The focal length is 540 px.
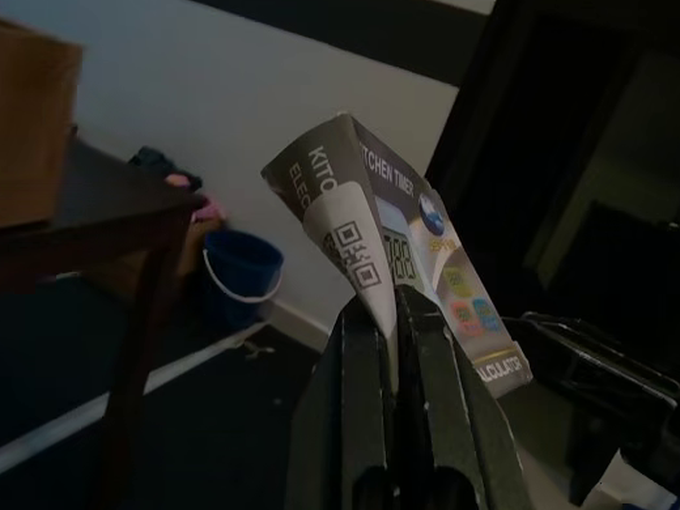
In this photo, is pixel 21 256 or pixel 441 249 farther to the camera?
pixel 21 256

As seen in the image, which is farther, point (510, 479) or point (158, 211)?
point (158, 211)

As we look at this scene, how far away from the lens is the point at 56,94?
0.496 meters

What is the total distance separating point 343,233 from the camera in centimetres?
9.5

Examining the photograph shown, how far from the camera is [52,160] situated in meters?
0.527

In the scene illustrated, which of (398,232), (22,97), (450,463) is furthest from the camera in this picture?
(22,97)

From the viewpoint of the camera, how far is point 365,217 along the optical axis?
96 mm

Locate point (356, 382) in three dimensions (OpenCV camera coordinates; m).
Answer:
(0.002, 0.018, 0.078)

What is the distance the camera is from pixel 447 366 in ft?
0.265

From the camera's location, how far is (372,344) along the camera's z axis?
0.085 meters

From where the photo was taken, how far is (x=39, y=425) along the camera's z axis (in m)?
1.106

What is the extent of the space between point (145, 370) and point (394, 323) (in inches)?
33.63

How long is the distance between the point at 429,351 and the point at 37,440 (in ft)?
4.004

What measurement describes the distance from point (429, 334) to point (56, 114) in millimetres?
530

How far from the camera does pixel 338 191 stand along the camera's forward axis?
0.322 ft

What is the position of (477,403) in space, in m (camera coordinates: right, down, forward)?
(0.020, 0.021, 0.077)

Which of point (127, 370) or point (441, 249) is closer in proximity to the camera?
point (441, 249)

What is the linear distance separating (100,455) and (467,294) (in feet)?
2.985

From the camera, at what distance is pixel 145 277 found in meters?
0.806

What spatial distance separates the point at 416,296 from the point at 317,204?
0.080 ft

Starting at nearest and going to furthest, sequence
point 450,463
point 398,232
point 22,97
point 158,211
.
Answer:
point 450,463 → point 398,232 → point 22,97 → point 158,211

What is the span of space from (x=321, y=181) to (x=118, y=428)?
89.8cm

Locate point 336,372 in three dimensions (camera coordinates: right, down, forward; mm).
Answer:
(0, 18, 82)
